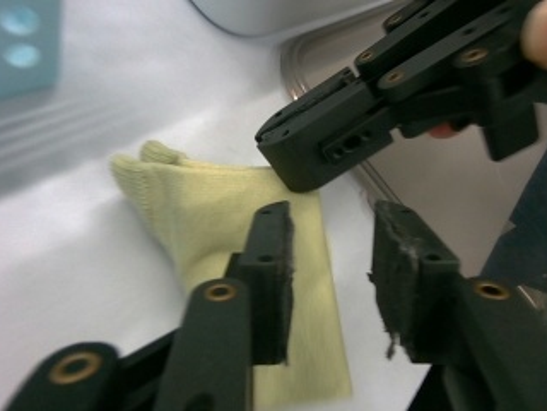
**Question:** How far is the surface at [346, 192] to the surface at [443, 232]? Tell me briefly.
**Answer:** Roughly 7.1 centimetres.

**Question:** How far is the surface at [236, 309] to the surface at [264, 71]? Tell me briefly.
**Answer:** Roughly 17.0 centimetres.

**Question:** How far is the surface at [358, 50] to the surface at [383, 89]? Tell me briefly.
**Answer:** Roughly 16.6 centimetres.

**Question:** From the camera's point of view, which is nearer: the surface at [4, 223] or the surface at [264, 71]? Tell me briefly.
**Answer:** It's the surface at [4, 223].

**Question:** Depth estimate for the surface at [383, 89], please. Tell me briefly.
**Answer:** That's 10.6 centimetres.

**Question:** the depth at the surface at [346, 192]? Tell me briefly.
**Answer:** Somewhere near 19.8 centimetres.

